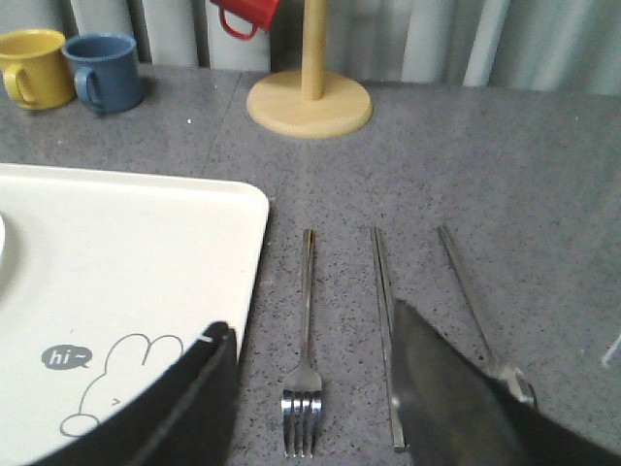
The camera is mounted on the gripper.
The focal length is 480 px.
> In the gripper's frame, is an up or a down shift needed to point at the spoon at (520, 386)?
down
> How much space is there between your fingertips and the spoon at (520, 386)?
25.0 centimetres
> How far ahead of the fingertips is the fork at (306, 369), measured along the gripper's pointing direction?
15.5 centimetres
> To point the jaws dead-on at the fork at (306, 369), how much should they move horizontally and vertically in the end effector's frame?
0.5 centimetres left; 12.4 centimetres down
